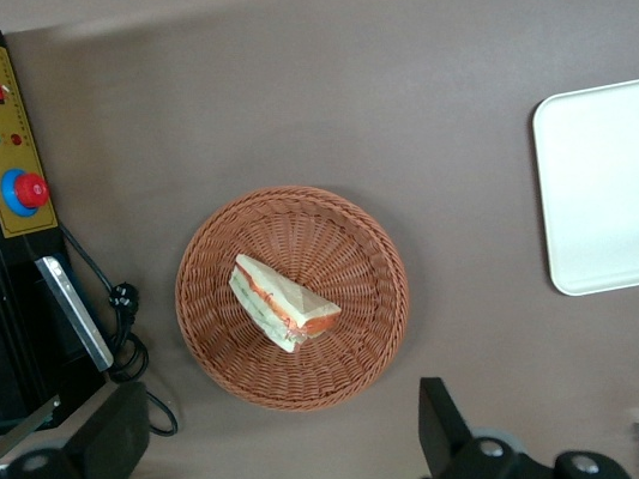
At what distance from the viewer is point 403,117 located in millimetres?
591

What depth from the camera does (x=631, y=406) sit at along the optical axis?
63.5cm

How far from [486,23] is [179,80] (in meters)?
0.397

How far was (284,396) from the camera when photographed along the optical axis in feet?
2.029

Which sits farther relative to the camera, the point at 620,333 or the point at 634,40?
the point at 620,333

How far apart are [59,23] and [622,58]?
716 mm

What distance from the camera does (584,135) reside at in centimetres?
57.6

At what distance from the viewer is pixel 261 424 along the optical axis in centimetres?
68.0

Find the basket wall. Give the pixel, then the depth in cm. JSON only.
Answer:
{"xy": [365, 248], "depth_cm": 60.0}

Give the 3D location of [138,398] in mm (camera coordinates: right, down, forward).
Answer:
(-54, 47, 141)

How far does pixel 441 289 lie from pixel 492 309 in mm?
75

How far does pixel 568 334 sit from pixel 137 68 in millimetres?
677

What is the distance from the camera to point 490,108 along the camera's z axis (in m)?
0.580

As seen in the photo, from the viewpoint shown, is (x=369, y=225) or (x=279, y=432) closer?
(x=369, y=225)

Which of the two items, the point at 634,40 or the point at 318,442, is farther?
the point at 318,442

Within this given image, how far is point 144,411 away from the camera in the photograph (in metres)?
0.151

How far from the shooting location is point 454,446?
0.112 m

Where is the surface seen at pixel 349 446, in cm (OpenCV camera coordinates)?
(4.4, 30.0, 67.7)
